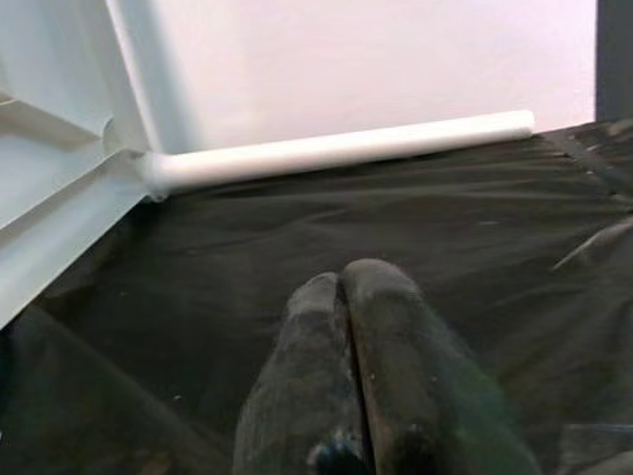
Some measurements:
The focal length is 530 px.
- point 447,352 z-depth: 6.4 centimetres
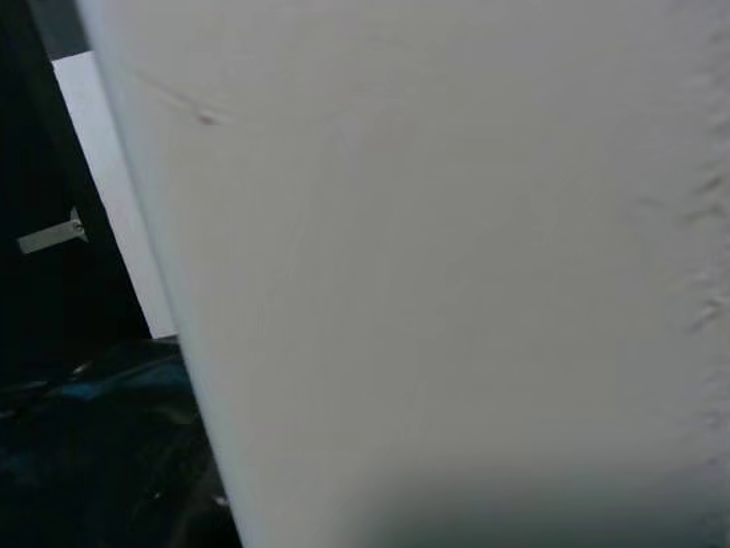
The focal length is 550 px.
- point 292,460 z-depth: 5.8 centimetres
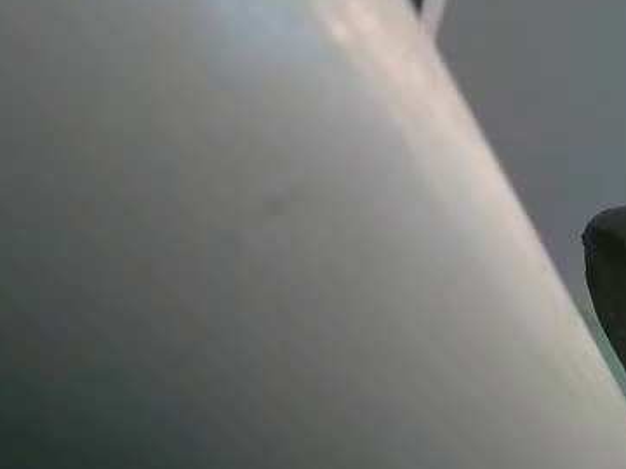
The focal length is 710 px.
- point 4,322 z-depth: 5.3 centimetres
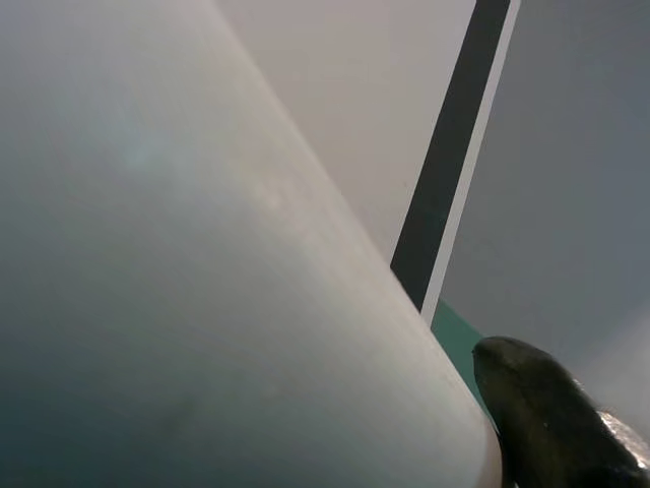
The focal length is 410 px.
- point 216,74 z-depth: 5.6 centimetres
